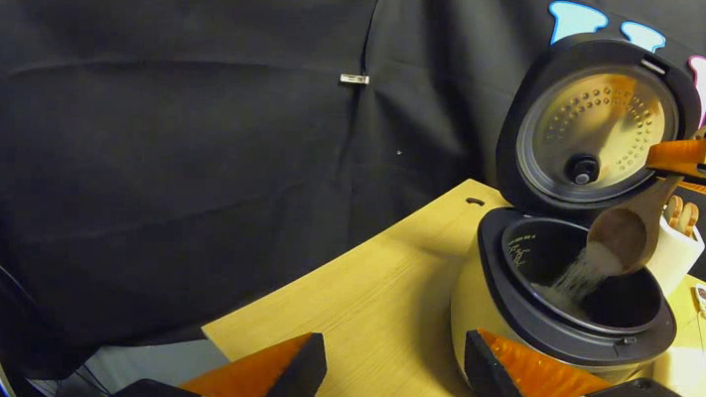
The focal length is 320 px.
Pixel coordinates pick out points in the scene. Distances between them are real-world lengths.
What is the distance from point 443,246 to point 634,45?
457mm

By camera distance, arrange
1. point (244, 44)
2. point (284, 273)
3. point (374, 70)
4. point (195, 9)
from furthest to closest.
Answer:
point (284, 273) > point (374, 70) > point (244, 44) > point (195, 9)

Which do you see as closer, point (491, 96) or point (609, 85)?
point (609, 85)

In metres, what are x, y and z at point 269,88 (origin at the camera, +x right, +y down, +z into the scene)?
(-0.210, -0.298, 0.713)

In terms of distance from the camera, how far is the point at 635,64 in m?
0.183

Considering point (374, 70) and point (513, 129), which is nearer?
point (513, 129)

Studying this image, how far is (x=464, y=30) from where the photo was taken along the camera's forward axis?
0.757m

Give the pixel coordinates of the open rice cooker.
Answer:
[555,295]

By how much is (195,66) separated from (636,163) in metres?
0.777

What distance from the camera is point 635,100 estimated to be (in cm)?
21.8

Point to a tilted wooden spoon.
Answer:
[625,231]

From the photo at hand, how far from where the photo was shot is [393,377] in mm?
283

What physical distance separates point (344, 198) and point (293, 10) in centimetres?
67.9

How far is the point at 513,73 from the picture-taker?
2.364 ft

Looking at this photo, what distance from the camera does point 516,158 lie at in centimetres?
31.4

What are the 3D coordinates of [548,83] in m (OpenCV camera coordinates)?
(0.182, -0.125, 0.241)

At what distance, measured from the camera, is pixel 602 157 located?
0.949ft

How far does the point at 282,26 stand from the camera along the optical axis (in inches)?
25.40

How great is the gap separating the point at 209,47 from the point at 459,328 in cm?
70.3
